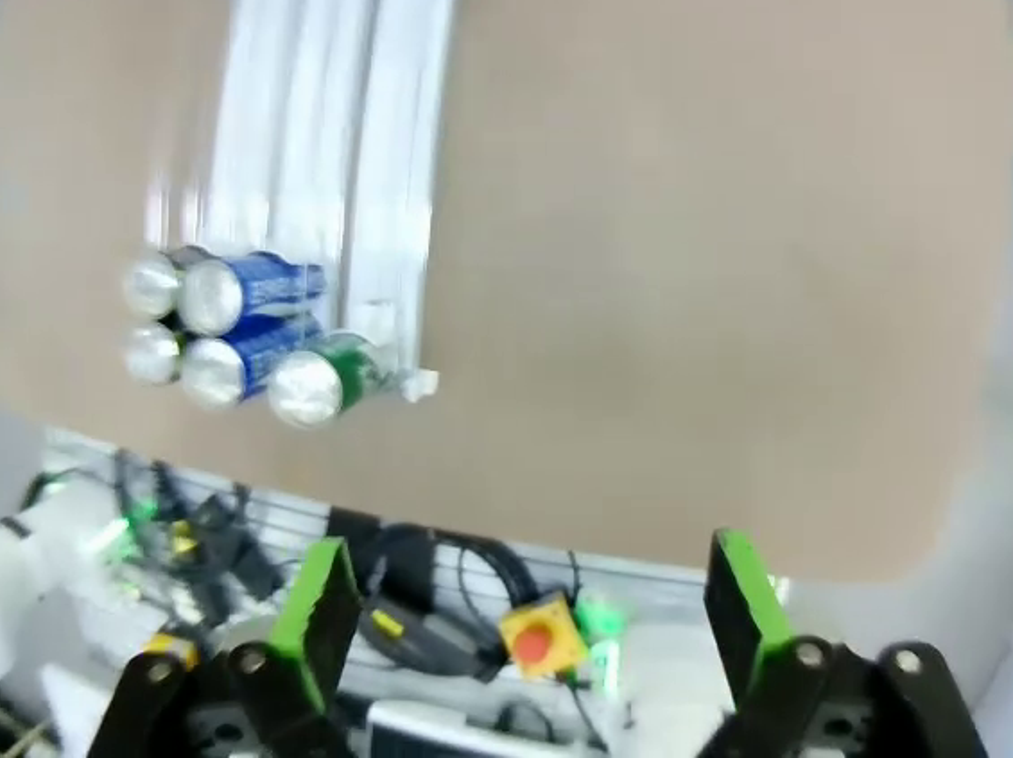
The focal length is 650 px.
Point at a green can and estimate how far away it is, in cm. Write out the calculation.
Position in the image: (320, 380)
Endpoints: (309, 347), (341, 412)
Size in pixels = √((341 − 309)² + (412 − 347)²) = 72 px
Real size ≈ 4.7 cm
Distance from the camera = focal length × real size / size in pixels = 650 × 4.7 / 72 = 42.4 cm
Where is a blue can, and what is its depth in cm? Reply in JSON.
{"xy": [228, 292], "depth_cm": 39.7}
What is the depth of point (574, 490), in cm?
53.7
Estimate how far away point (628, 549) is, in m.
0.541
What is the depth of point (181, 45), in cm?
51.6
